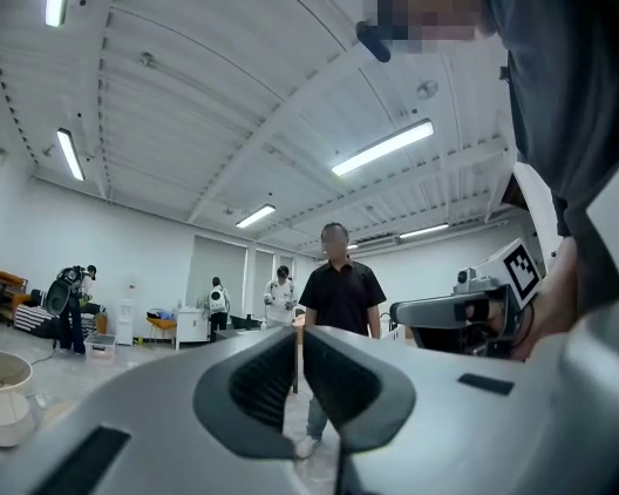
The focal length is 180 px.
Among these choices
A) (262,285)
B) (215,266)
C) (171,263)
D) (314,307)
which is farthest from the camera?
(262,285)

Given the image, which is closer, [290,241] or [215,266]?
[215,266]

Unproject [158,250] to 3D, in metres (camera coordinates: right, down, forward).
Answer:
(-3.183, 0.085, 3.025)

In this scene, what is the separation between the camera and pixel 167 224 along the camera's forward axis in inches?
127.28

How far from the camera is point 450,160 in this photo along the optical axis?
1.99m

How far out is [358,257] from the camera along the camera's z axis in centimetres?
540.9

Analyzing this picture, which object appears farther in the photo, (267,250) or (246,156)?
(267,250)

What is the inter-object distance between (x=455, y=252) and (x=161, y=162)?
6.53 metres

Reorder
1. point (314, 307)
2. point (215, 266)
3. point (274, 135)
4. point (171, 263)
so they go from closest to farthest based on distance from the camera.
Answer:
point (314, 307), point (274, 135), point (171, 263), point (215, 266)

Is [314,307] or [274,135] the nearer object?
[314,307]

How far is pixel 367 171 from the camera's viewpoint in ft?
8.18

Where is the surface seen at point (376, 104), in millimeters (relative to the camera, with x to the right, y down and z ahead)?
(696, -1411, 1425)

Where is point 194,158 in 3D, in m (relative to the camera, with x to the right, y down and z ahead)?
(-1.581, -1.225, 1.991)

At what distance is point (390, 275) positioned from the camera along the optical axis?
16.305ft

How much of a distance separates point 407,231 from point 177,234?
5702 millimetres

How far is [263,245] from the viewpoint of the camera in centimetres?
520.1

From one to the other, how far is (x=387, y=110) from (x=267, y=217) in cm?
309.1

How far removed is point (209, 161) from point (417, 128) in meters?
2.53

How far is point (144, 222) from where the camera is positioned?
9.332 feet

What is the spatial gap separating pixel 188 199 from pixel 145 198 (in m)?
0.99

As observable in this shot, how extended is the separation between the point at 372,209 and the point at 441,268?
2.67m

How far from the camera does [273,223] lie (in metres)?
4.24

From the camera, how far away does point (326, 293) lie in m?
1.14
